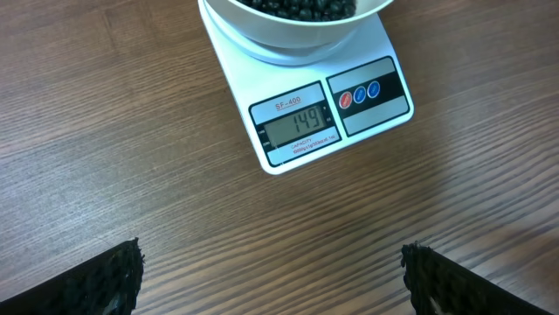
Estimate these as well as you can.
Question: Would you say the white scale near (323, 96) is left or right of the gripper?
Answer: From what I can see, right.

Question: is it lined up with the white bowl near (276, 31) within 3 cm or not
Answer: Nope

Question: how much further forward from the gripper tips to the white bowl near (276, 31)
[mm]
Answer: That'd be 119 mm.

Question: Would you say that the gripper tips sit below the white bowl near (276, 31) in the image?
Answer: Yep.

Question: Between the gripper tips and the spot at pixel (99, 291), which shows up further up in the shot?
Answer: In the shot, the gripper tips appear further up.

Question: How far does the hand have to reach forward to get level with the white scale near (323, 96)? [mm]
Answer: 172 mm.

